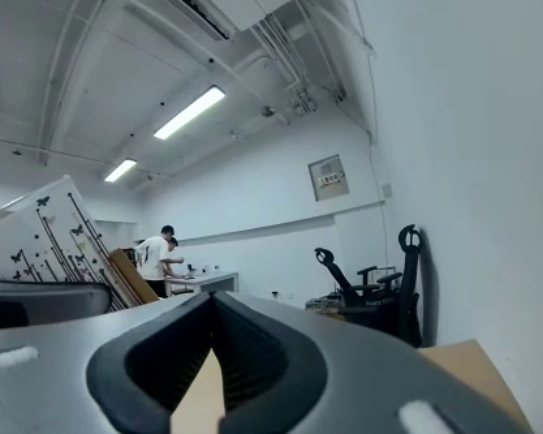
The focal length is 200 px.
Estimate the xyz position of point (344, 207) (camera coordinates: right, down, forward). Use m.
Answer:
(0.998, -0.113, 2.762)

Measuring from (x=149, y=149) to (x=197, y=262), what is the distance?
2655 millimetres

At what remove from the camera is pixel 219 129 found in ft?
10.71

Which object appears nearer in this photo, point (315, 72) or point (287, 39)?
point (287, 39)

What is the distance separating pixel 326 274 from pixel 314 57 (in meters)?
2.85

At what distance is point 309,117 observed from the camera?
2.96 meters

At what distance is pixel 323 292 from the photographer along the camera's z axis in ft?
9.55

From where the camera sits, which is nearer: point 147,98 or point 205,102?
point 205,102

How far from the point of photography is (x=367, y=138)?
2600mm

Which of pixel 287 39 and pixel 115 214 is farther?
pixel 115 214

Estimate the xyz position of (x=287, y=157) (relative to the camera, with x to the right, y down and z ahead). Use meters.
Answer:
(0.273, -0.945, 3.131)

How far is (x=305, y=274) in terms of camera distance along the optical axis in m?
3.04

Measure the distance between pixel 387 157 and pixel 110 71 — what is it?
344.3 centimetres

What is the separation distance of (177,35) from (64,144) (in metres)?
3.39

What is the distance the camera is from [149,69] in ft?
5.87

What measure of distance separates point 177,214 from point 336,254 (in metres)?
3.47

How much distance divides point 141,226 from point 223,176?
3414 millimetres

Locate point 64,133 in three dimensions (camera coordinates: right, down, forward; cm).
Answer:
(-367.8, -149.9, 210.9)

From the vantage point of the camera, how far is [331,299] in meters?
2.57

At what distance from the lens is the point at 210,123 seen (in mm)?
3042

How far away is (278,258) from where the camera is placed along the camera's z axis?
3.24 metres

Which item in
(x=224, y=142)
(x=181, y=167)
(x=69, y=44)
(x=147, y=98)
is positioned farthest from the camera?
(x=181, y=167)

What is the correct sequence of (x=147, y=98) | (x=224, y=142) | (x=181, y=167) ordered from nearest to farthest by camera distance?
(x=147, y=98) → (x=224, y=142) → (x=181, y=167)
